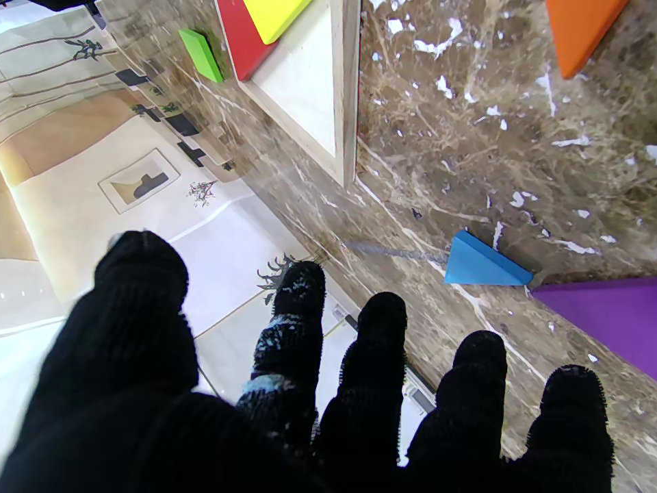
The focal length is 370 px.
The distance of the spot at 540,79 from the small blue triangle at 484,262 is about 10.1 cm.
Measured from the camera, the small blue triangle at 484,262 is 20.7 cm away.
The spot at 540,79 appears at a camera distance of 13.4 cm.
